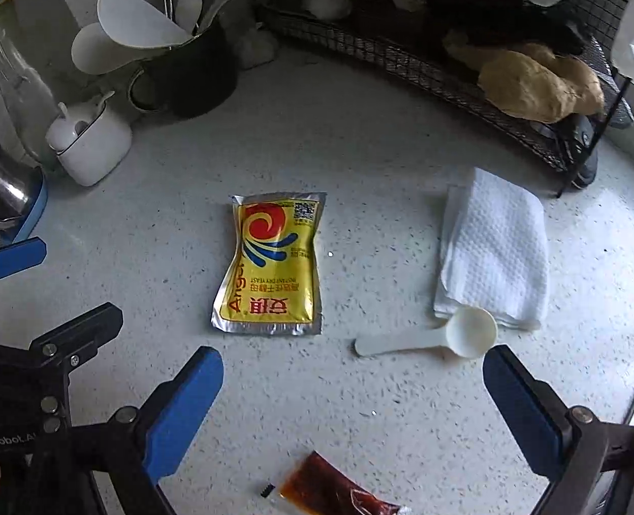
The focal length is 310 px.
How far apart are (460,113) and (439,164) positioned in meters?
0.07

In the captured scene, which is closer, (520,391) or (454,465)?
(520,391)

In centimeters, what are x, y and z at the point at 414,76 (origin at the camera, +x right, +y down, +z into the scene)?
(7.9, -15.5, 22.4)

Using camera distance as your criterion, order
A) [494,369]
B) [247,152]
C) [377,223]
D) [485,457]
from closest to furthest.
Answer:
1. [494,369]
2. [485,457]
3. [377,223]
4. [247,152]

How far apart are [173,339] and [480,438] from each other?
206 mm

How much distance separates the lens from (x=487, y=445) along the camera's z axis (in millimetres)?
137

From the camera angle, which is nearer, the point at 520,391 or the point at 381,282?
the point at 520,391

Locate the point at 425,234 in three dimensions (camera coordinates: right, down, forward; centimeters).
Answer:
(7.2, -1.5, 19.6)

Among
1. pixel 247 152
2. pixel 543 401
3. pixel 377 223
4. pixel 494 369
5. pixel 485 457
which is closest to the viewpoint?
pixel 543 401

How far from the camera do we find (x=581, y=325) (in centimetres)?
15.1

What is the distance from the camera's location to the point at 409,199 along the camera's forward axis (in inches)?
8.24

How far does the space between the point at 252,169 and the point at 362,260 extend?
0.12m

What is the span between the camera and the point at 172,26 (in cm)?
20.3

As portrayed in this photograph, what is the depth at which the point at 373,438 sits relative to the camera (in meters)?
0.15

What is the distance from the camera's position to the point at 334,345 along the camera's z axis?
0.584 feet

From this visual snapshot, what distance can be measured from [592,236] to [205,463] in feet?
1.07

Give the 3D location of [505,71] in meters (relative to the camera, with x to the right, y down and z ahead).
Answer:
(0.109, -0.114, 0.136)

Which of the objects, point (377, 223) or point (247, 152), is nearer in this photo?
point (377, 223)

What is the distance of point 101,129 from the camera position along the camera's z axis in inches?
9.27

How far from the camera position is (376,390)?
163 mm

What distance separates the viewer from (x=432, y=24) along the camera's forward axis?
0.641ft

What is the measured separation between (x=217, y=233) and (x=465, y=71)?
23.1 centimetres

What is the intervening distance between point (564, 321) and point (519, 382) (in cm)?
13.2
